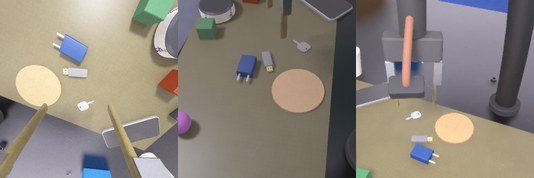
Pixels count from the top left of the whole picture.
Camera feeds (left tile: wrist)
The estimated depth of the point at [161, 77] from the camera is 22cm.
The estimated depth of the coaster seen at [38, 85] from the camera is 20cm.
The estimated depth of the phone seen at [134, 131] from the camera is 27cm.
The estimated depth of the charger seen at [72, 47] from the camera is 16cm.
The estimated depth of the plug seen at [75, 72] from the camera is 19cm.
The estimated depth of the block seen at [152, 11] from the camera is 14cm.
